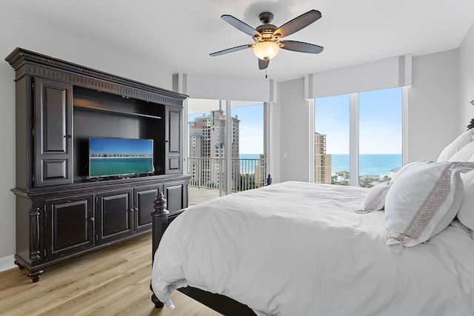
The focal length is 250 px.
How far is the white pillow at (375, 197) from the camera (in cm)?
159.0
